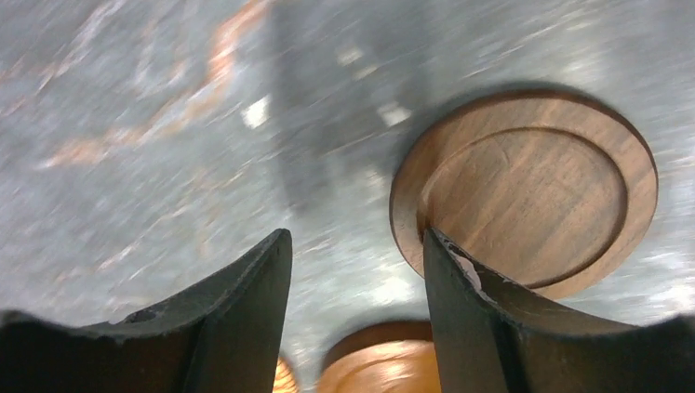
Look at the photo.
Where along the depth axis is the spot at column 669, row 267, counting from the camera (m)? 0.149 meters from the camera.
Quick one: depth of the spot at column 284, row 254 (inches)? The depth is 5.2 inches.
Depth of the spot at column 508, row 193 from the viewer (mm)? Around 136 millimeters.
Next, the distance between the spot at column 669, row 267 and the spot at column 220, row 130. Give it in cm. Around 17.7 centimeters.
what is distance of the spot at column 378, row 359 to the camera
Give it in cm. Its depth is about 19.1 centimeters.
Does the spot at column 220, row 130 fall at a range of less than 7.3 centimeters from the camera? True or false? False.
